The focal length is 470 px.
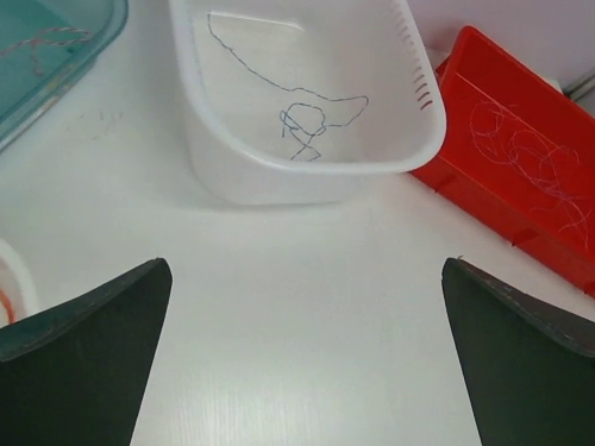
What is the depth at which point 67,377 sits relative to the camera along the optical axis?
88 millimetres

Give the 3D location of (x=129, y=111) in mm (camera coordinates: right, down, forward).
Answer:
(-200, -130, 538)

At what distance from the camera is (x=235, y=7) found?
24.97 inches

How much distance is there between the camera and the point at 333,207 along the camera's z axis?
1.935ft

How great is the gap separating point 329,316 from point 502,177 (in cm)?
39.4

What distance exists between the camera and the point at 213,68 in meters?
0.60

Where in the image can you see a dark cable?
(307, 124)

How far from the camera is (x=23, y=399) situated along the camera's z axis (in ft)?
0.24

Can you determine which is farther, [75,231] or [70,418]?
[75,231]

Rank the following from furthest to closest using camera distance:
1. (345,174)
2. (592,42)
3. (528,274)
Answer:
(592,42)
(528,274)
(345,174)

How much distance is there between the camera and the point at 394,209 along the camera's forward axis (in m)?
0.62

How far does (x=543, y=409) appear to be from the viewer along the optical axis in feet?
0.28

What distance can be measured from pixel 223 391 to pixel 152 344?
1.152 feet

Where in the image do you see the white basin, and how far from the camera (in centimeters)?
(414, 77), 54.4 centimeters

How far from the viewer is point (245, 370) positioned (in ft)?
1.55

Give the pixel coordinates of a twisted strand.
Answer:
[33,41]

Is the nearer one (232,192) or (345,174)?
(345,174)

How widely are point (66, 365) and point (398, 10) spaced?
1.916 ft

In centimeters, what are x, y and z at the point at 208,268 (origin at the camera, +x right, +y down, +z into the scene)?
(-9.9, 5.0, 50.1)

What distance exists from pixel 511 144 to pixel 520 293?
0.74 m
